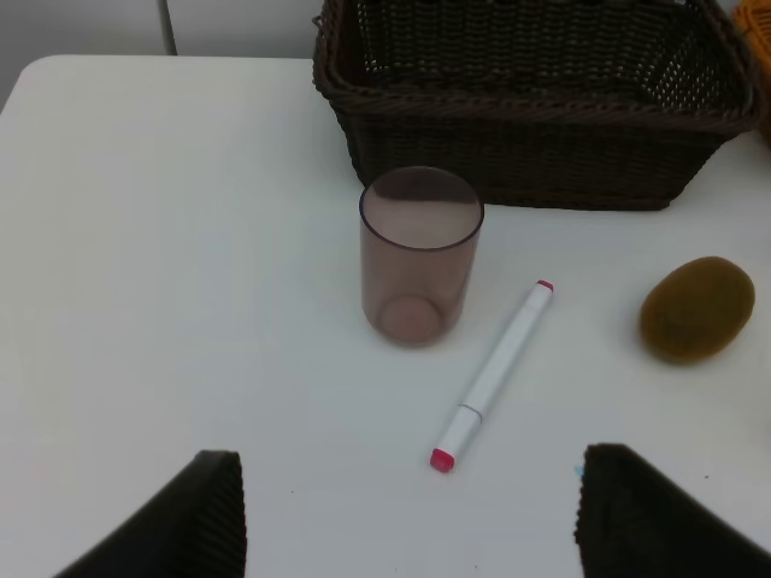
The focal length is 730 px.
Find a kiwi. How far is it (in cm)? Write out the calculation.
Location: (698, 308)
Edges: (653, 354), (740, 267)
Size in the image = sqrt((740 - 653)**2 + (354 - 267)**2) = 123 px
True size ~ 7.6 cm
Depth = focal length * true size / size in the image = 730 * 7.6 / 123 = 45.1 cm
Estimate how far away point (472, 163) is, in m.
0.53
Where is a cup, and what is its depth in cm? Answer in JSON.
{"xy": [418, 255], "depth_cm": 39.6}
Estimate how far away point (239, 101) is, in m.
0.64
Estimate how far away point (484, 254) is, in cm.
54.0
